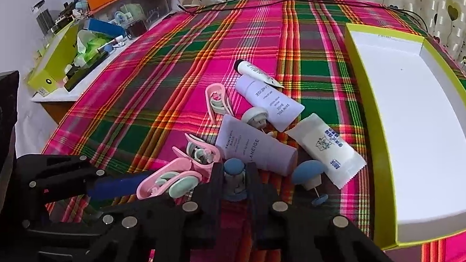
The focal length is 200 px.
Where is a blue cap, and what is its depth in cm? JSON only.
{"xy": [233, 165], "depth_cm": 12.0}
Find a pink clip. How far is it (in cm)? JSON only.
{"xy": [217, 103], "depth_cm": 20.0}
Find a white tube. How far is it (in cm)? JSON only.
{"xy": [244, 68], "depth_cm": 22.7}
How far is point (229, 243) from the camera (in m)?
0.117
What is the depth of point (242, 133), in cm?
15.6
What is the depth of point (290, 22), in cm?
34.0
